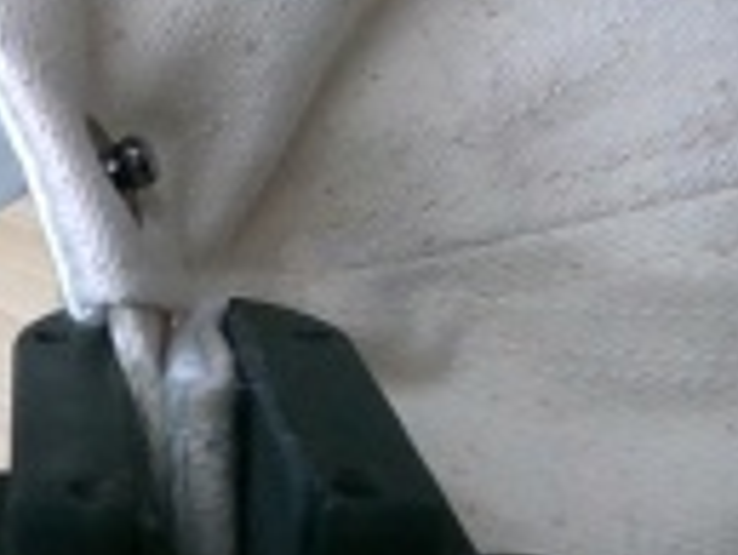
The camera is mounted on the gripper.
the cap at pixel <540, 71> camera depth - 6 inches.
point <323, 489> depth from viewpoint - 3 inches.
point <637, 197> z distance from camera - 6 inches.
depth of point <563, 123> - 6 inches.
deeper of point <397, 346> and point <225, 94> - Point <397, 346>.
front-most of point <77, 391>, point <117, 25> - Point <77, 391>.
